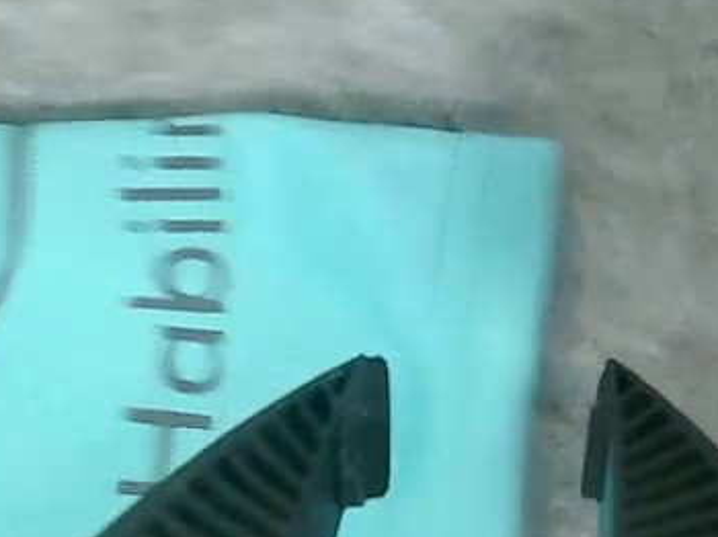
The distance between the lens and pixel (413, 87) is 18 cm.
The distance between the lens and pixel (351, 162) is 18 cm.
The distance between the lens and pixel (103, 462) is 20 cm.
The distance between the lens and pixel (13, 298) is 19 cm.
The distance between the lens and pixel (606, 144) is 18 cm.
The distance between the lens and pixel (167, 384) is 19 cm.
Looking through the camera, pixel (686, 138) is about 18 cm away.
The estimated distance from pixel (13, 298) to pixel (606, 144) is 12 cm.
